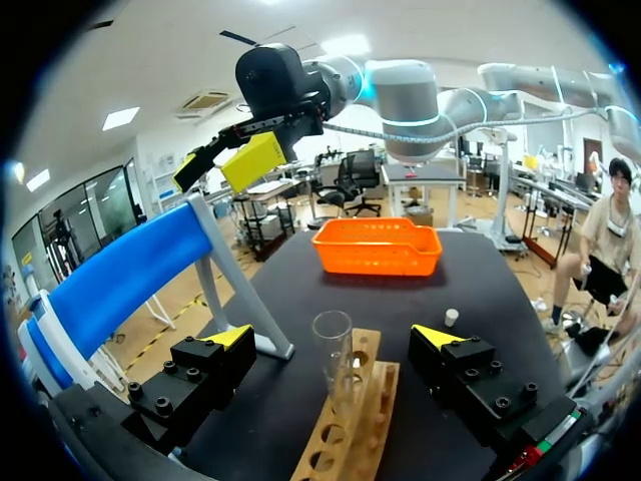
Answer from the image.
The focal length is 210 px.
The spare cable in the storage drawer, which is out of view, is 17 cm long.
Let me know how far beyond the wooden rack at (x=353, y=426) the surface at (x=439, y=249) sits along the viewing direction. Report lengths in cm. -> 28.3 centimetres
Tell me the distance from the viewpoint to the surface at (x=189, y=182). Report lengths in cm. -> 16.2 centimetres
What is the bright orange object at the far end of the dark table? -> A plastic basket
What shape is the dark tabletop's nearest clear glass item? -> It is a hollow cylinder, like a tube.
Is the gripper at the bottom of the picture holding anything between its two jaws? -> No, its jaws are open and not gripping anything.
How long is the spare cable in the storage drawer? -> The spare cable is 17 cm long.
